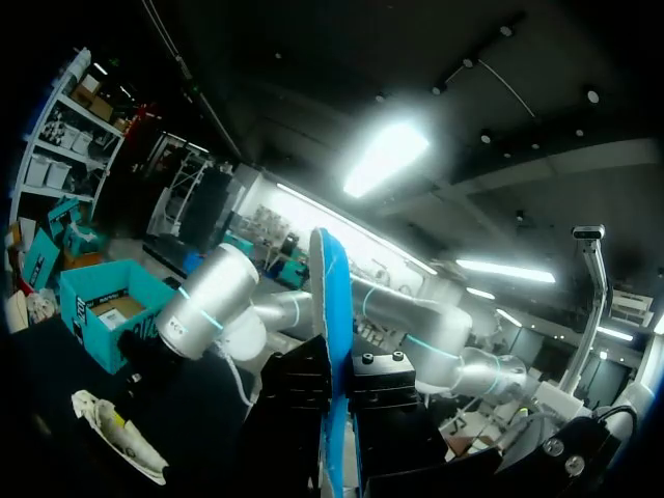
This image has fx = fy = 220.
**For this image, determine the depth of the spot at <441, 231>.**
about 497.7 cm

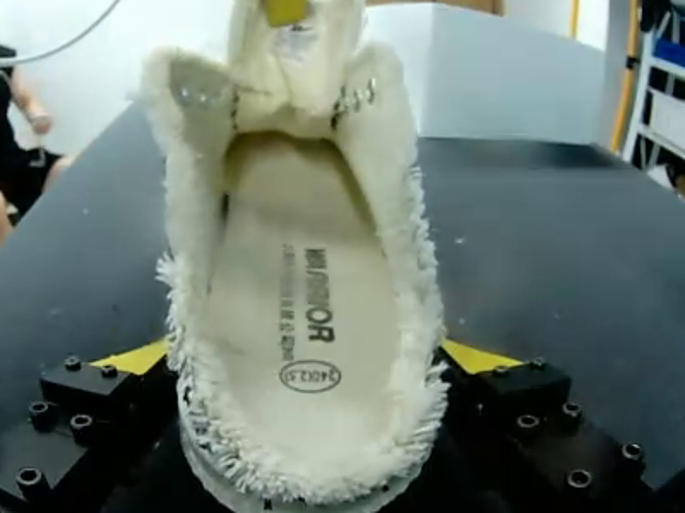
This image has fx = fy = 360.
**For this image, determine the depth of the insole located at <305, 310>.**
about 12.0 cm

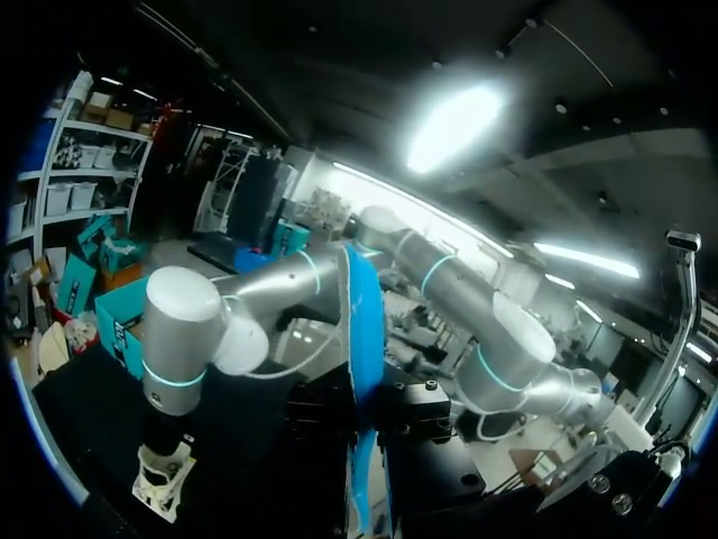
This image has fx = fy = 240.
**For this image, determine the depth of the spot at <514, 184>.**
about 340.0 cm

